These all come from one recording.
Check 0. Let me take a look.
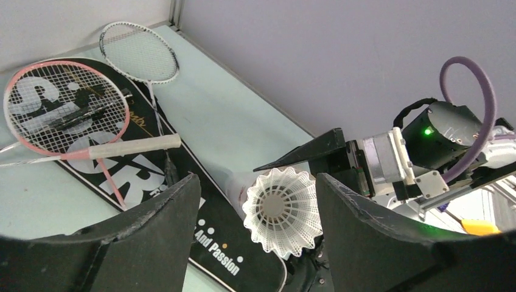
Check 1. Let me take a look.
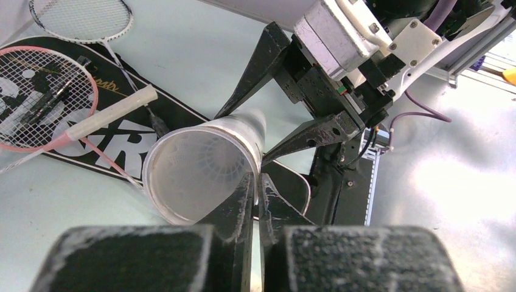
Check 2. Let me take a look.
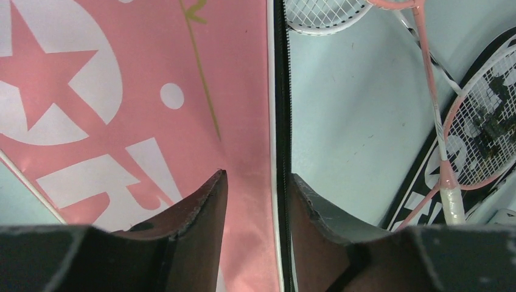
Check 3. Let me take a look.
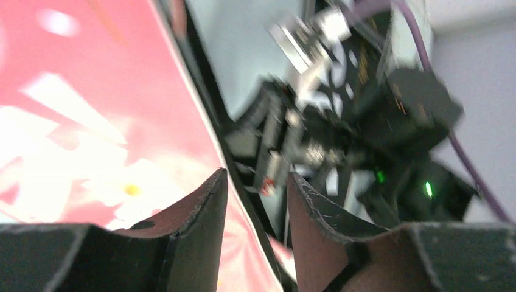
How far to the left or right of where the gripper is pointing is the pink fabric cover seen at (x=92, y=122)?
left: 152 mm
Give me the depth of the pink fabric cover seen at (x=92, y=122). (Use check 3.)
about 239 mm
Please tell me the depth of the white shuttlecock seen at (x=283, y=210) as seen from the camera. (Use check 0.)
about 229 mm
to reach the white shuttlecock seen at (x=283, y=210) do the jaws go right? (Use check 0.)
yes
